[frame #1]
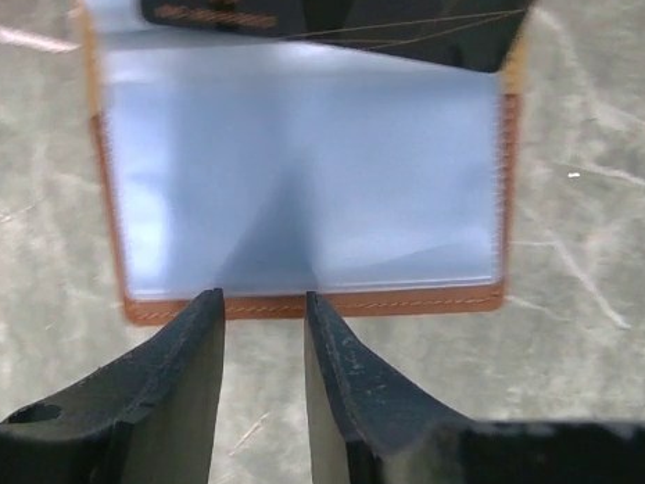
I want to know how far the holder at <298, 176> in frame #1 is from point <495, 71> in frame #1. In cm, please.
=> 5.3 cm.
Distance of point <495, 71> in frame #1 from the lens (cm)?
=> 14.4 cm.
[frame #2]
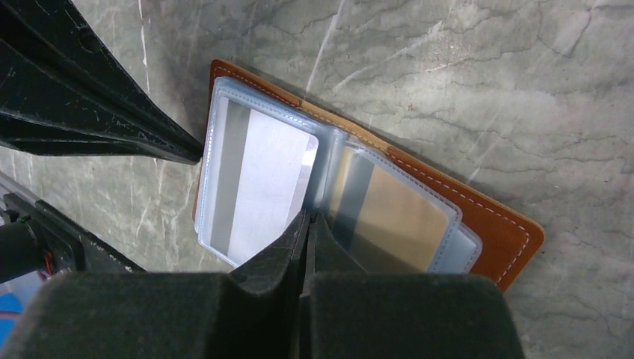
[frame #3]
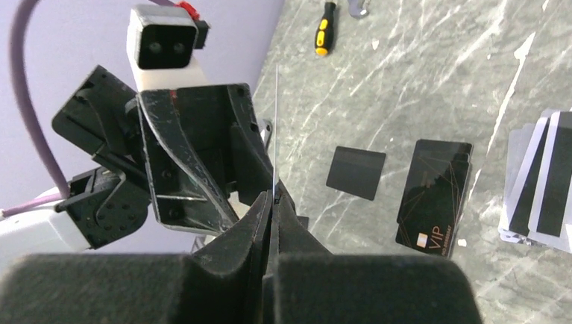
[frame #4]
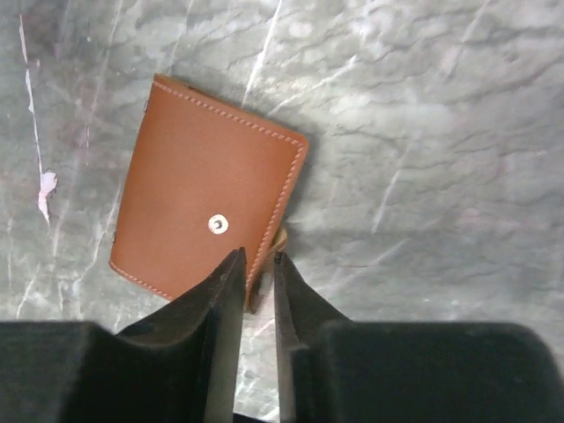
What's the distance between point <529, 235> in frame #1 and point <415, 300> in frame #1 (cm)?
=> 3.5 cm.
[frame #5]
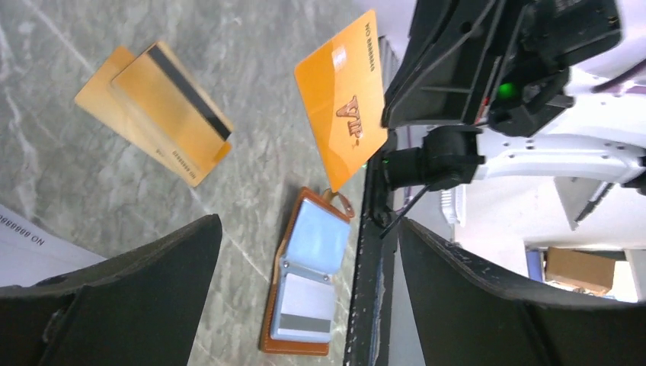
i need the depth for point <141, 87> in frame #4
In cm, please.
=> 18.8 cm.
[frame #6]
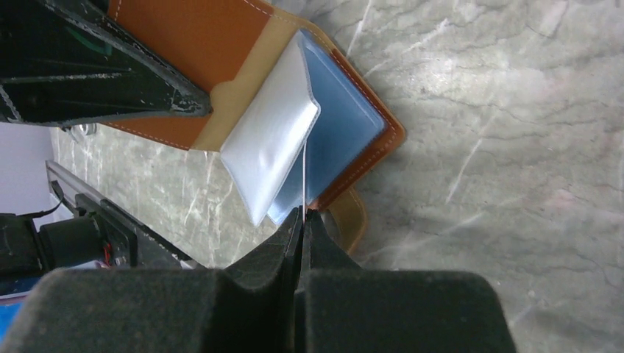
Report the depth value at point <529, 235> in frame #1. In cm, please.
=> 16.4 cm.
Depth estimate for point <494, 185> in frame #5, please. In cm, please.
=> 165.1 cm.
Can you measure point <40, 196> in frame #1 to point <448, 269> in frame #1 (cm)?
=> 11.1 cm.
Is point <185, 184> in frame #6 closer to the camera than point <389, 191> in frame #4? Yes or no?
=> No.
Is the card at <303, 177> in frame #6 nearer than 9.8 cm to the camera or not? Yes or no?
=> No.
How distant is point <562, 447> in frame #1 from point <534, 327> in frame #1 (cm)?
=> 15.1 cm.
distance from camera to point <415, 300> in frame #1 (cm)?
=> 16.9 cm.
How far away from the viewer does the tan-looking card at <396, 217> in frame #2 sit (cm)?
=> 12.8 cm.
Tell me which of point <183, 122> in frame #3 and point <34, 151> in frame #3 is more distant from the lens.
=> Point <34, 151> in frame #3.
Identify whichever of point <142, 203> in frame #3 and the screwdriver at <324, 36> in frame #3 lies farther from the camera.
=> The screwdriver at <324, 36> in frame #3.
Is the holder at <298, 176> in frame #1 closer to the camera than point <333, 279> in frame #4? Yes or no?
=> Yes.
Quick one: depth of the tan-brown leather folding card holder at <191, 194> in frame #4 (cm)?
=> 17.8 cm.
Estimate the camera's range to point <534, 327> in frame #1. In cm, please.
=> 17.6 cm.
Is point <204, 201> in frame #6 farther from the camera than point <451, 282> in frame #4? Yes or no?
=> Yes.
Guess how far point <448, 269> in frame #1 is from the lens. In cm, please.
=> 16.5 cm.
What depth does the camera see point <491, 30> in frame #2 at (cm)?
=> 10.0 cm.
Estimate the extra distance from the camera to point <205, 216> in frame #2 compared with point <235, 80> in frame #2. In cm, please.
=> 2.5 cm.
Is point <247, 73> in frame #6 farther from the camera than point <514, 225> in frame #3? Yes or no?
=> No.
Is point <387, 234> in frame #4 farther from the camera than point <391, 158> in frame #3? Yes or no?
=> No.
